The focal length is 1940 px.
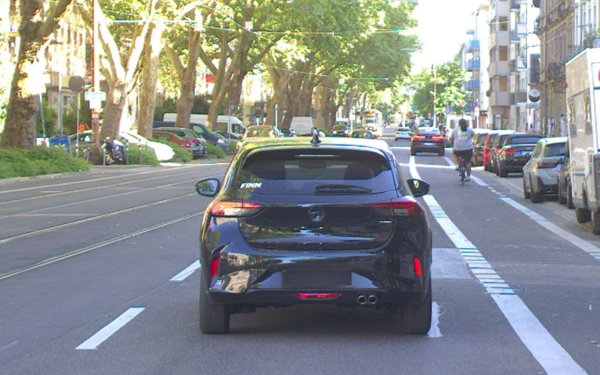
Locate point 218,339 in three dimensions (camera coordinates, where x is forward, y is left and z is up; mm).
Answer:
(13819, 576, -1066)

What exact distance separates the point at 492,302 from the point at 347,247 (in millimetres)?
4070

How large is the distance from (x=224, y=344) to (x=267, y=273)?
0.71 meters

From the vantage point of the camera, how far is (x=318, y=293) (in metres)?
13.1

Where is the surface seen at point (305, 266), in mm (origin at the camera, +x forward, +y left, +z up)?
(13274, -39, -536)

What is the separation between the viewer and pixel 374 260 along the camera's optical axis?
43.6 feet

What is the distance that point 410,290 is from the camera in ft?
43.6

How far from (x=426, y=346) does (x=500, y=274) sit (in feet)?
24.2

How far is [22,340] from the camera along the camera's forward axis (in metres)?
13.9

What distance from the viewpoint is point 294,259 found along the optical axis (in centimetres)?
1324

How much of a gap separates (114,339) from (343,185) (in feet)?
6.73

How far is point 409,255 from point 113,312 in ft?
11.5

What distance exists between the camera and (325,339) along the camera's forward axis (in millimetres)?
14044

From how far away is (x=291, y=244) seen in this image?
1334 centimetres

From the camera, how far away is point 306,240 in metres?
13.4

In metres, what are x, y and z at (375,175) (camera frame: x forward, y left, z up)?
(13.62, -0.53, 0.08)

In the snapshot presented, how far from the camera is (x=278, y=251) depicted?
13.3 metres
